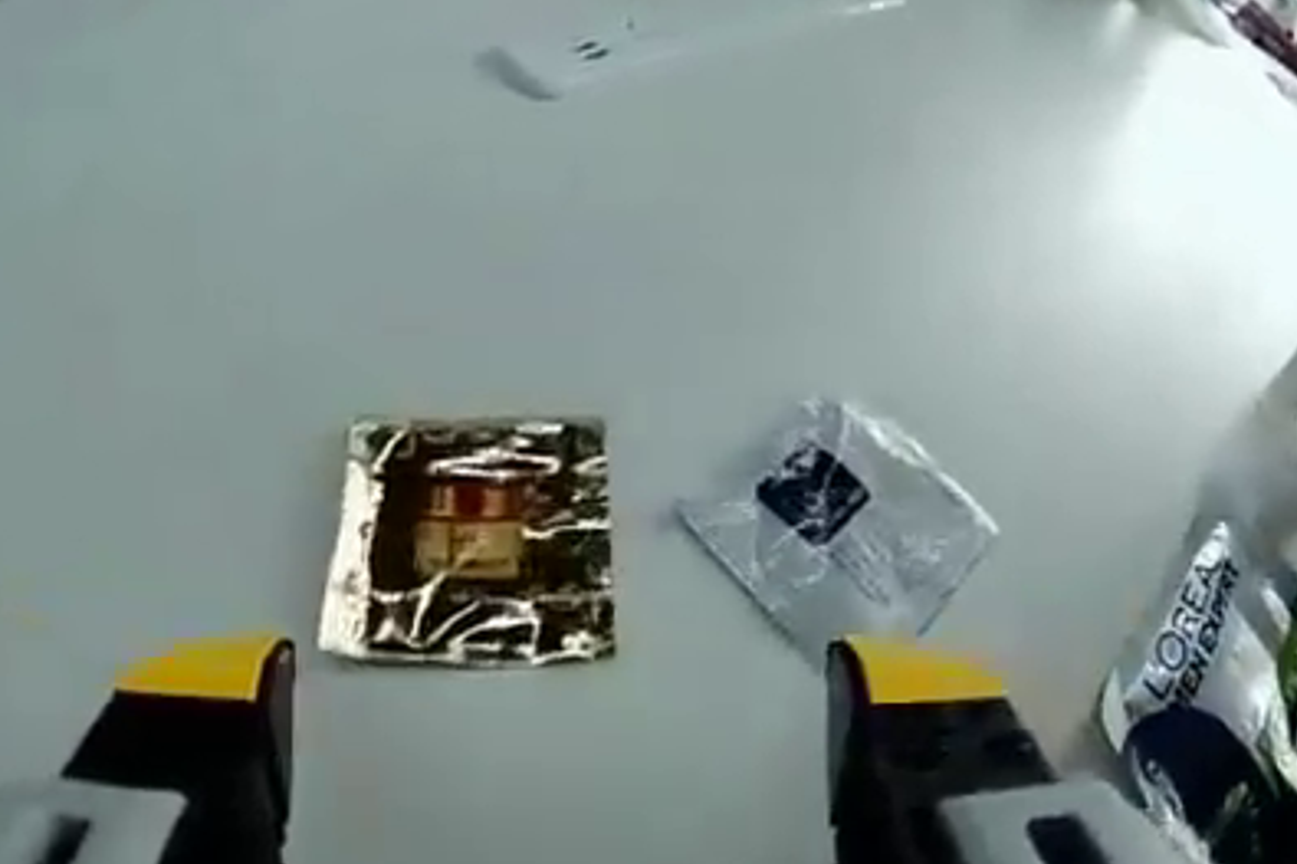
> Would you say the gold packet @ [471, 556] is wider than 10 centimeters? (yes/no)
No.
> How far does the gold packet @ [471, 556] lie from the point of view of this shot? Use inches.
About 5.8 inches.
